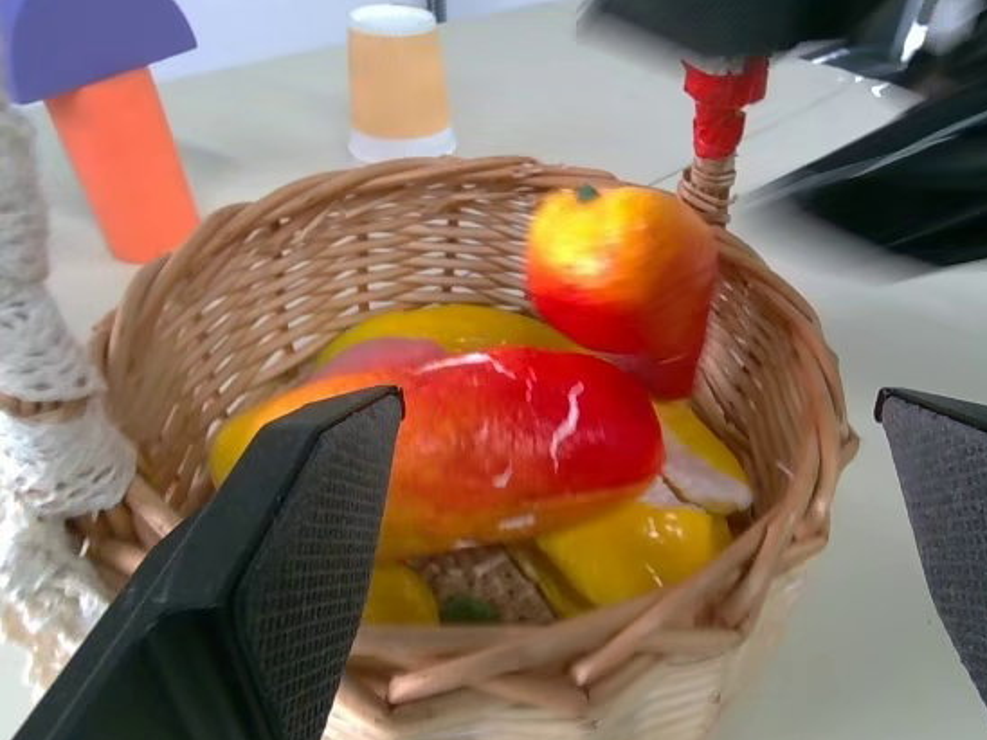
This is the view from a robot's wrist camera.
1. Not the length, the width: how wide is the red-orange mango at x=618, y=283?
around 5.1 cm
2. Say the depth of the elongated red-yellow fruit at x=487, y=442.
around 16.8 cm
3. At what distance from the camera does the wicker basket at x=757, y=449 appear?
around 22.0 cm
